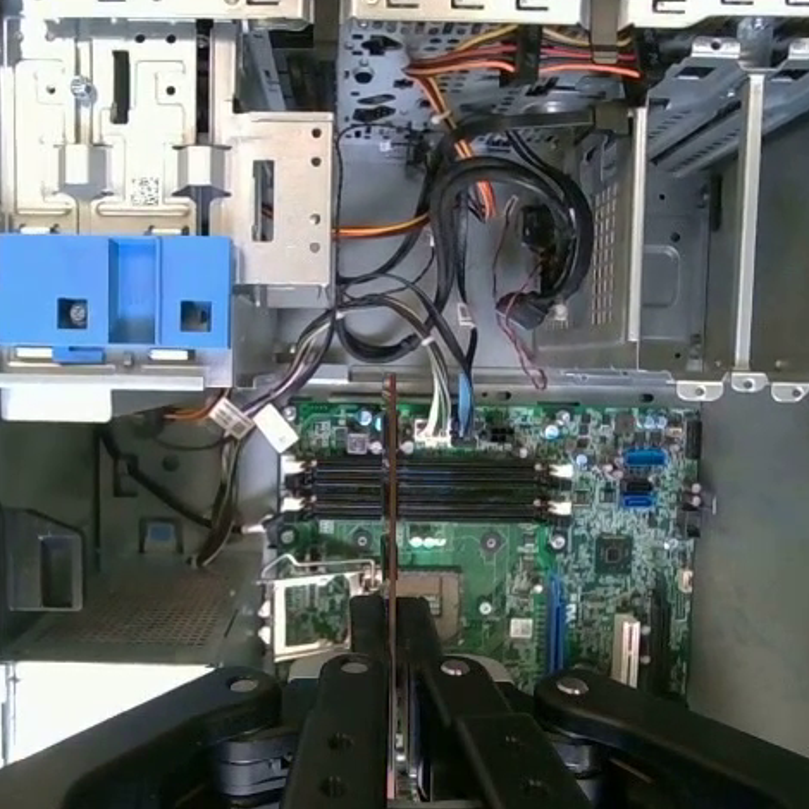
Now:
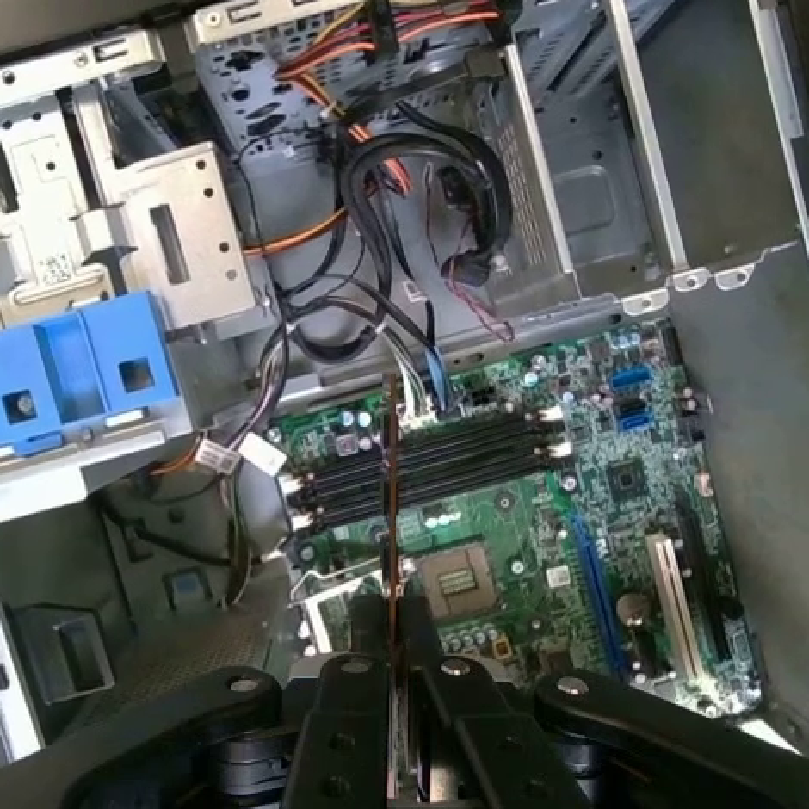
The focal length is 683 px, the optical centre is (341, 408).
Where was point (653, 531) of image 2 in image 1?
[624, 610]
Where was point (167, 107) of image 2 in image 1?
[296, 68]
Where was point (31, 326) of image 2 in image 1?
[107, 239]
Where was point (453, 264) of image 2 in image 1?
[513, 300]
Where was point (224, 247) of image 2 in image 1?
[315, 218]
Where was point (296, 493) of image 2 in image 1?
[296, 475]
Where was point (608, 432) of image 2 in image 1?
[609, 504]
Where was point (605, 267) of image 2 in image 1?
[653, 346]
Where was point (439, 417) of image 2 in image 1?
[454, 442]
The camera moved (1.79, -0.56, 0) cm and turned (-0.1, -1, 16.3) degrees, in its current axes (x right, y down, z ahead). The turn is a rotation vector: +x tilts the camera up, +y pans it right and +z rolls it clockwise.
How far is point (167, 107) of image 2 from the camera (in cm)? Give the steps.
Same point in image 1: (296, 68)
Lens distortion: small
With the camera's turn undone = (296, 68) rotated by (0.1, 1, -16.3) degrees = (214, 92)
Disparity in x = 214 - 167 = 47 px
Pixels from centre = 214 - 341 = -127 px
Depth = (focal length * move right - pixels from centre * move ahead) / disparity = (683 * 1.79 - (-127) * 0) / 47 = (1222.57 - 0) / 47 = 1222.57 / 47 = 26.0 cm
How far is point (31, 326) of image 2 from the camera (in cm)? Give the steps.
Same point in image 1: (107, 239)
Lens distortion: small
With the camera's turn undone = (107, 239) rotated by (0.1, 1, -16.3) degrees = (82, 309)
Disparity in x = 82 - 31 = 51 px
Pixels from centre = 82 - 341 = -259 px
Depth = (focal length * move right - pixels from centre * move ahead) / disparity = (683 * 1.79 - (-259) * 0) / 51 = (1222.57 - 0) / 51 = 1222.57 / 51 = 24.0 cm
